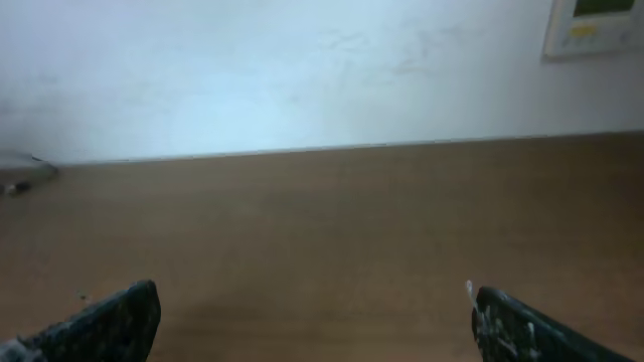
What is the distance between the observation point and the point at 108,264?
0.387 metres

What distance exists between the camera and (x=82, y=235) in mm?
446

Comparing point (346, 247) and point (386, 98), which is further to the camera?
point (386, 98)

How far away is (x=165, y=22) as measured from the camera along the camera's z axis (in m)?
0.542

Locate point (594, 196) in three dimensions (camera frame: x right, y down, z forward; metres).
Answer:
(0.355, 0.022, 0.417)

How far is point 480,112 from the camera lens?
1.889 ft

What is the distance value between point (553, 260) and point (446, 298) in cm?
12.6

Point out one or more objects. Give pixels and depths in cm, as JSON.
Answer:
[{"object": "pale wall", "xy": [302, 70], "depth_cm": 56.5}, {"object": "light panel", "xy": [594, 25], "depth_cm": 49.1}]

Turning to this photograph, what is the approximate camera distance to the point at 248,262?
1.206 feet

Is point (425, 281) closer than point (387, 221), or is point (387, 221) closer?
point (425, 281)

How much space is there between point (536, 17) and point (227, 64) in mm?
503

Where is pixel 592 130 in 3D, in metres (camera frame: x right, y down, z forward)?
(0.487, -0.088, 0.577)

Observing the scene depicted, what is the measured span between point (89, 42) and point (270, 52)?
322 millimetres

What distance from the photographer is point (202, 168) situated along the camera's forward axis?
1.976 feet

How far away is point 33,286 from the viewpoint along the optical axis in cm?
36.5

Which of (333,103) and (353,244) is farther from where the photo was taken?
(333,103)

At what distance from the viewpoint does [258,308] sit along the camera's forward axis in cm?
31.1

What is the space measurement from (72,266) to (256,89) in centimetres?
37.9
